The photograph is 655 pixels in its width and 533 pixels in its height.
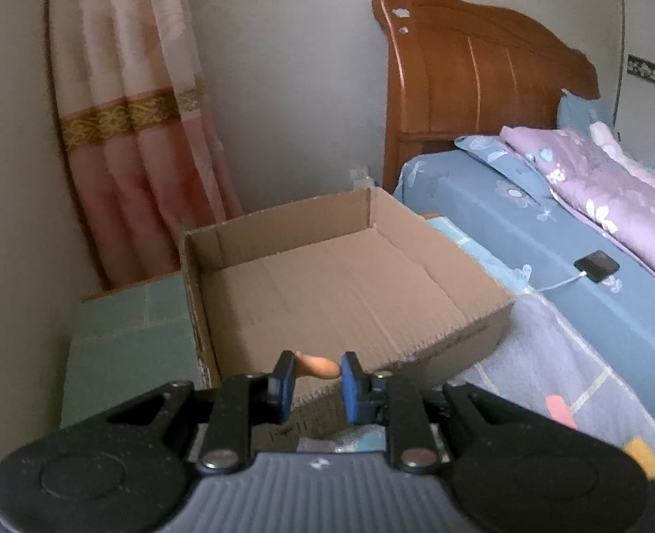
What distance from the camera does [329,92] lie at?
40.71 inches

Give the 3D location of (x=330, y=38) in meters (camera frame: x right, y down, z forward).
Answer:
(0.015, -0.747, 0.927)

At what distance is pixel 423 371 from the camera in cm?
24.0

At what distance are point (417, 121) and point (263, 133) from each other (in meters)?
0.51

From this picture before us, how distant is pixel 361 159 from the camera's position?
1.24m

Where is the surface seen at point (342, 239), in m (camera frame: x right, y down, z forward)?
(0.020, -0.036, 0.448)

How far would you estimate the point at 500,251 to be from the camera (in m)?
0.78

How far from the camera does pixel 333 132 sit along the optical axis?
1.12m

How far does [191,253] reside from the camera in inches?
13.85

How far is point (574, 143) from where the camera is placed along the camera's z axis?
2.986ft

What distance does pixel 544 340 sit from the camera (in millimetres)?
308

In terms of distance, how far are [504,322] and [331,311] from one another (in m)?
0.17

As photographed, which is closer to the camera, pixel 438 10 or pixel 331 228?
pixel 331 228

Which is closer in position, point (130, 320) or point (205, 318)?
point (205, 318)

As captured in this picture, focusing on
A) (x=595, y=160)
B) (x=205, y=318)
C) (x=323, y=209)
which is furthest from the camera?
(x=595, y=160)

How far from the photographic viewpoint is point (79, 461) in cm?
4.5

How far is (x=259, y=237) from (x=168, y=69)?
39.7 centimetres

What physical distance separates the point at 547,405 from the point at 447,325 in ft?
0.43

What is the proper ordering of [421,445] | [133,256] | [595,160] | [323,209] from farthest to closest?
[595,160] > [133,256] > [323,209] > [421,445]

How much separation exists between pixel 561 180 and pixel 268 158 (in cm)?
93.5

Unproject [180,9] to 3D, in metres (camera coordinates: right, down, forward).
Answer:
(-0.280, -0.507, 0.470)

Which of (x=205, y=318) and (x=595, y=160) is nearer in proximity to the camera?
(x=205, y=318)

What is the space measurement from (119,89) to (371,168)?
3.227 feet
